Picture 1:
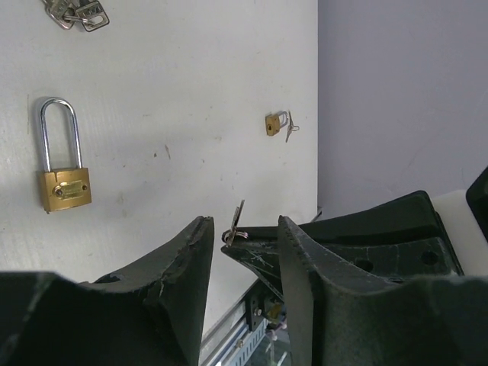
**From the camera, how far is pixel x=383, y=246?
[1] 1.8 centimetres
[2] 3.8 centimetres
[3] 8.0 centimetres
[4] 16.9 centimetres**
[4] 16.9 centimetres

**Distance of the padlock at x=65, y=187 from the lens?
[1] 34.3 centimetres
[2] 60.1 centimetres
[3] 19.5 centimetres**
[3] 19.5 centimetres

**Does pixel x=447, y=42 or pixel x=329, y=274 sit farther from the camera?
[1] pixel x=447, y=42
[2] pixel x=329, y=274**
[1] pixel x=447, y=42

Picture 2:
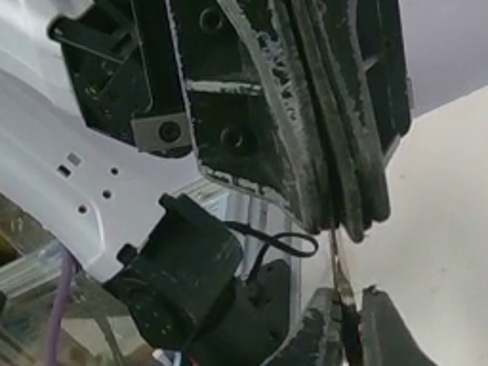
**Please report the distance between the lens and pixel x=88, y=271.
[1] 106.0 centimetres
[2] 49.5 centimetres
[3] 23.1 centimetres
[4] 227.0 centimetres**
[2] 49.5 centimetres

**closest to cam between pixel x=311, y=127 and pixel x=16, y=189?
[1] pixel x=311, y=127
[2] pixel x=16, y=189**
[1] pixel x=311, y=127

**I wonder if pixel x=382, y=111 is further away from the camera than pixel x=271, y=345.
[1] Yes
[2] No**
[2] No

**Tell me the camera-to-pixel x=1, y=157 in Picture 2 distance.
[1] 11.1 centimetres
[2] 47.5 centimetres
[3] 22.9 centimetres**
[2] 47.5 centimetres

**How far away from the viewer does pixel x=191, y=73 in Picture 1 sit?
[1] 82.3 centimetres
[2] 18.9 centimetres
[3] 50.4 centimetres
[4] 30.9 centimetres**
[4] 30.9 centimetres

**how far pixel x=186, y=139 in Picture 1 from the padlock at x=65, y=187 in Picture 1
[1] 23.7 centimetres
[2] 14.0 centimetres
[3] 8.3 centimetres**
[2] 14.0 centimetres

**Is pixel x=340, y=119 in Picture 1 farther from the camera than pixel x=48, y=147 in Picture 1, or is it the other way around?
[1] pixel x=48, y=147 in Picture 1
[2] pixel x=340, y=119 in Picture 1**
[2] pixel x=340, y=119 in Picture 1

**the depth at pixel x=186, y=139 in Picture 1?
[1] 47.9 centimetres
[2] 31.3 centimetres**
[2] 31.3 centimetres

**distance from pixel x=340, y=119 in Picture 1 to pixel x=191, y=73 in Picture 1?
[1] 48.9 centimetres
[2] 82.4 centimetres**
[1] 48.9 centimetres

